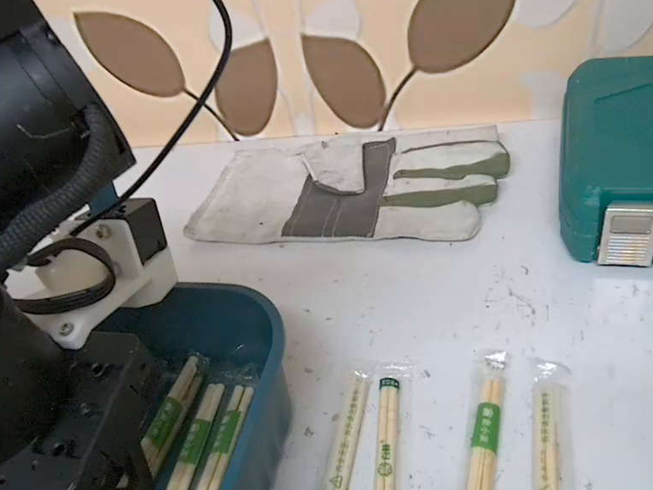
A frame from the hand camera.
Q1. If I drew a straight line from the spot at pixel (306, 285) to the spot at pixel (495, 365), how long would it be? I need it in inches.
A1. Around 5.9 in.

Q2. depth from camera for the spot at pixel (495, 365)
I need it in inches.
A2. Around 12.8 in.

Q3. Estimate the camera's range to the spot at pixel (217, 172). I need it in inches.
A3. Around 22.5 in.

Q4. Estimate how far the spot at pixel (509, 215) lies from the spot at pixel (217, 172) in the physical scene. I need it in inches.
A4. Around 11.2 in.

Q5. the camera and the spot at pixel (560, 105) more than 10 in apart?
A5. Yes.

